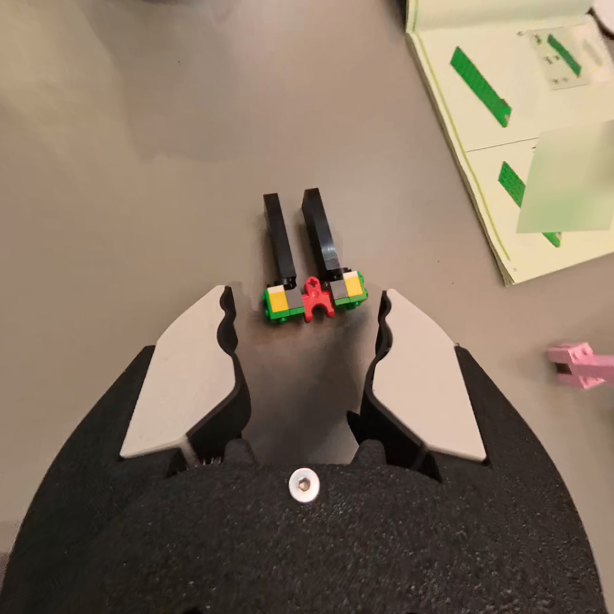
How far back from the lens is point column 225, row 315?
101 mm
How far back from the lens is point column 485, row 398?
71 mm
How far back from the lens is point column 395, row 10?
192 mm
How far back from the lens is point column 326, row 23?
181 mm
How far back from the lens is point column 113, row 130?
148 mm
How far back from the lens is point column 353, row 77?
178 mm
